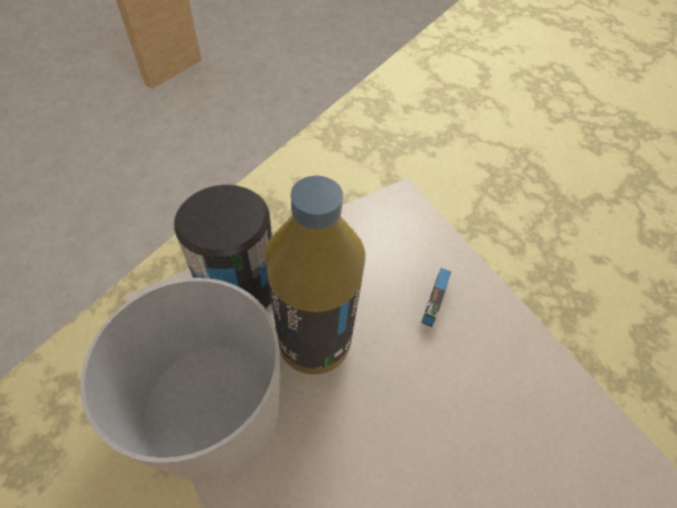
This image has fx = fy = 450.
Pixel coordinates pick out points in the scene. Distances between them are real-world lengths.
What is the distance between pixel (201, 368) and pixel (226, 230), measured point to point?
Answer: 13 cm.
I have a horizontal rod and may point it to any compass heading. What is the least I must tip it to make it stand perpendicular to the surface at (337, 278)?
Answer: 28°.
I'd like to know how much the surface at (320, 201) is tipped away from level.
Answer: 0°.
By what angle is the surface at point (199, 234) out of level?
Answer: 0°.
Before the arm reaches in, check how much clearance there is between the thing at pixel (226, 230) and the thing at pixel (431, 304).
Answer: 14 cm.
